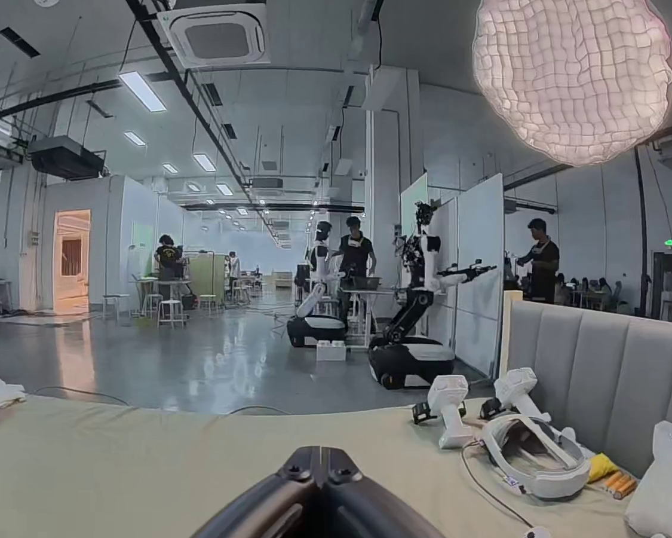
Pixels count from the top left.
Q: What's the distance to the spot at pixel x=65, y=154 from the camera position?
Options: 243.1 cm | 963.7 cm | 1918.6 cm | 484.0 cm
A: 484.0 cm
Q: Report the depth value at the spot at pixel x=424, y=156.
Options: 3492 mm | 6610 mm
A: 6610 mm
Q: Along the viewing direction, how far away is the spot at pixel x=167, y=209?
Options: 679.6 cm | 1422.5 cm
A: 679.6 cm
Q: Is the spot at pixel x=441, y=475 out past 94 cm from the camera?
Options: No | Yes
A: No
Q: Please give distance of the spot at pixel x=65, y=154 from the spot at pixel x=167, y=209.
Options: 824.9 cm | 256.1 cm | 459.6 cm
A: 256.1 cm
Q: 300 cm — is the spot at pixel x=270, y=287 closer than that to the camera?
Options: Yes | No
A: No
